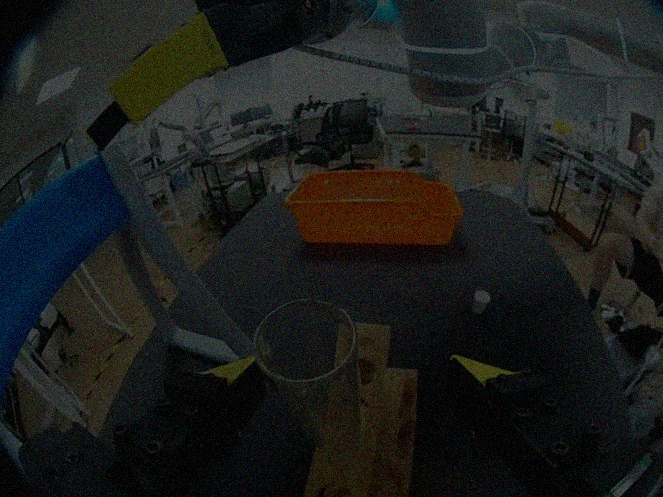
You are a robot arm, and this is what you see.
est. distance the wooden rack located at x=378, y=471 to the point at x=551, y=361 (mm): 235
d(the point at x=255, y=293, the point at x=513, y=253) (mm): 439
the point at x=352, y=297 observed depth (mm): 337
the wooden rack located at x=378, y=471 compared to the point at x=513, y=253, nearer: wooden rack located at x=378, y=471
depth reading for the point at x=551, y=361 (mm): 191
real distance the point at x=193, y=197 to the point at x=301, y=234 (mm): 3816
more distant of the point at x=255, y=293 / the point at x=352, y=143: point at x=352, y=143
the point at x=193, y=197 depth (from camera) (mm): 3521
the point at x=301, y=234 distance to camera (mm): 455
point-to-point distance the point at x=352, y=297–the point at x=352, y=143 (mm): 2792
